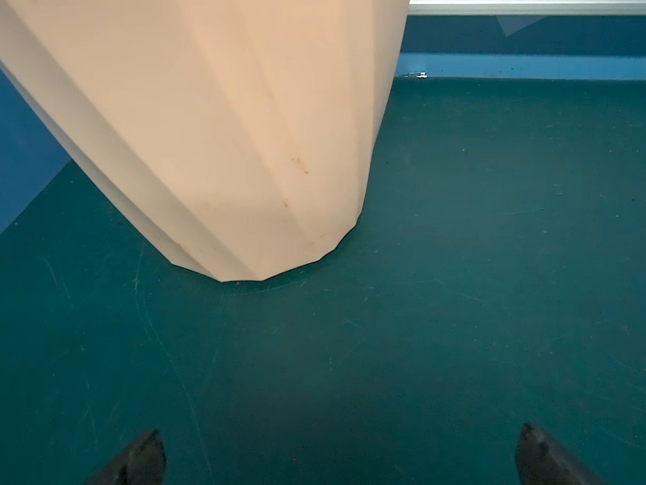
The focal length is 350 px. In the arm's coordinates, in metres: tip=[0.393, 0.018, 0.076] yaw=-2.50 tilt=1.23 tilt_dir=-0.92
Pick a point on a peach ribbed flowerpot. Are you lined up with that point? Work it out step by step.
Peach ribbed flowerpot: at (196, 79)
Going straight down, the gripper lands at: (346, 467)
Offset right in the picture ~ -0.043 m
Offset up in the picture ~ 0.072 m
Picture right, in the arm's axes = (cos(yaw), sin(yaw)) = (cos(-2.50), sin(-2.50)) = (-0.801, -0.598)
Picture up, in the arm's axes = (-sin(yaw), cos(yaw)) = (0.598, -0.801)
Move = offset right * picture right + offset up * picture up = -0.043 * (-0.801, -0.598) + 0.072 * (0.598, -0.801) = (0.077, -0.032) m
New position = tip + move = (0.393, 0.018) + (0.077, -0.032) = (0.470, -0.014) m
Distance to move = sqrt(0.077**2 + (-0.032)**2) = 0.083 m
Lined up (within 0.02 m)? 0.083 >= 0.02, so no
